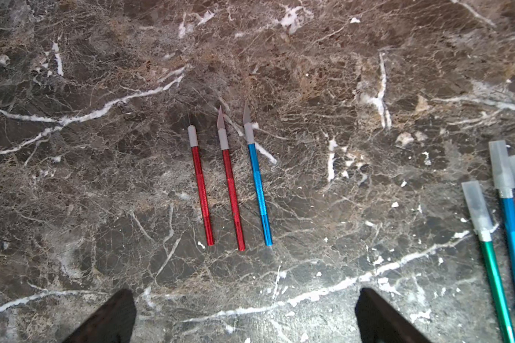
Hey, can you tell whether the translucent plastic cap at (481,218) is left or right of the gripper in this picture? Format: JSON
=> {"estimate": "right"}
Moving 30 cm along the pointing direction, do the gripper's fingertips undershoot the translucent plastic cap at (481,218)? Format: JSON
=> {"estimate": false}
